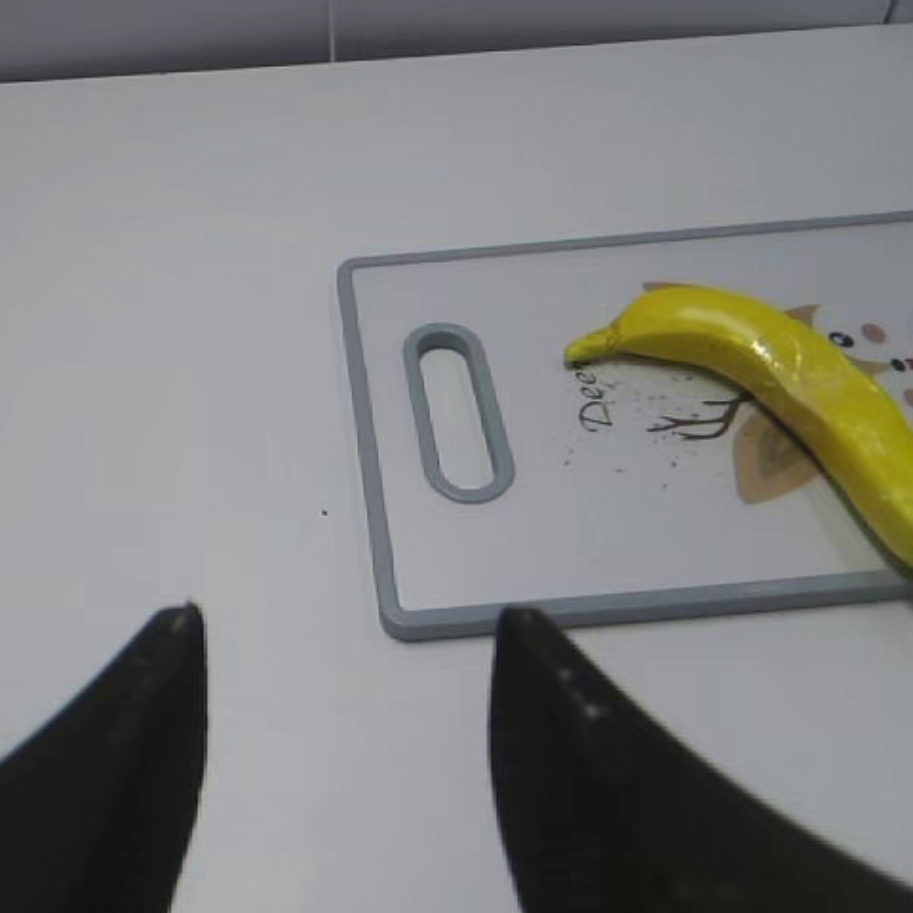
how far ahead of the gripper tips is the cutting board located at (x=634, y=493) along its axis
(in centimeters) Answer in JSON.
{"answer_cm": 26.8}

How far to the side of the end effector does the cutting board located at (x=634, y=493) lie in centimeters? Answer in JSON. Use signs: + is right.
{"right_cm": 12.7}

